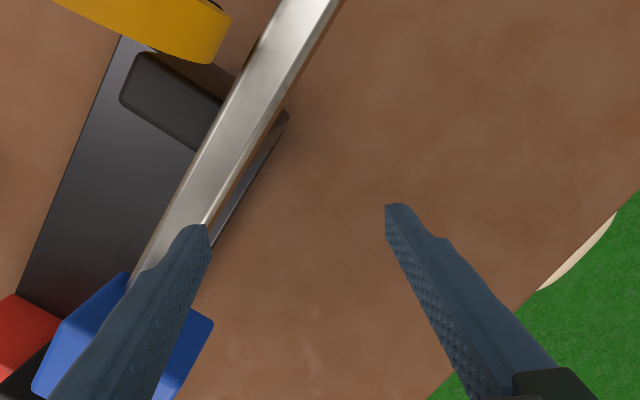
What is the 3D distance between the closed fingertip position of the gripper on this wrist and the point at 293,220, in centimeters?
13.2

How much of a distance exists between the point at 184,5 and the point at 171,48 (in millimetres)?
13

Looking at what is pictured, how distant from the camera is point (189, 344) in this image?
0.188 metres

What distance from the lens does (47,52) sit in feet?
0.888

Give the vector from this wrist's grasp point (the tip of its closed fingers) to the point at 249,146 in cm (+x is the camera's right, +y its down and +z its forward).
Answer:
(-2.1, -3.8, -0.4)

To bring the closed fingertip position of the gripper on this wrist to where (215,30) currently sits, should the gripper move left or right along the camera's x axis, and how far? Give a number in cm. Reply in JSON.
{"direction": "left", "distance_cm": 2.6}

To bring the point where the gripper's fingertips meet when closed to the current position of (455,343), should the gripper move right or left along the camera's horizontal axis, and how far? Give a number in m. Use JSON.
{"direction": "right", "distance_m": 0.045}

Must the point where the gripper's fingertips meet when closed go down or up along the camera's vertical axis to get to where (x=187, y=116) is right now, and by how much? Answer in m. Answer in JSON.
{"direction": "up", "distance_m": 0.054}

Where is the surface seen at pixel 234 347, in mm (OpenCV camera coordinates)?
(-81, 140, 344)

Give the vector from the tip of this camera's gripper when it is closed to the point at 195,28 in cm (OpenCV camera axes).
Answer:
(-2.9, -6.8, -5.3)

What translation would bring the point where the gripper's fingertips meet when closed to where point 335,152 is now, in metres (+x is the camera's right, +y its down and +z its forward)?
(0.022, -0.051, 0.112)

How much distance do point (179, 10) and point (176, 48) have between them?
12 mm

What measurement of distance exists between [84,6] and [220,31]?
1.82 inches

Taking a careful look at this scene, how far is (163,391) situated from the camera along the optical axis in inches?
6.61

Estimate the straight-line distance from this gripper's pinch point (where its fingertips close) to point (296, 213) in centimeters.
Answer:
13.0

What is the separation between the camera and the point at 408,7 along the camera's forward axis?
245mm

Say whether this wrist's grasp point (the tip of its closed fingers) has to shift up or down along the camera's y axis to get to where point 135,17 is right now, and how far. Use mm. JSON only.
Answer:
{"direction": "up", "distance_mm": 64}

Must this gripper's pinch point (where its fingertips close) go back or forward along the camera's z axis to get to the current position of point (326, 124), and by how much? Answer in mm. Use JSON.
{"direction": "forward", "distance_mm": 105}

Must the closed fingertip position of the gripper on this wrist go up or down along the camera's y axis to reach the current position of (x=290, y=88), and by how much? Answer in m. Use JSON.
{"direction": "up", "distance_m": 0.063}

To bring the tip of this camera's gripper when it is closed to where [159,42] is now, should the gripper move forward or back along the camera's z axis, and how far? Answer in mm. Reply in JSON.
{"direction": "back", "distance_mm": 60}
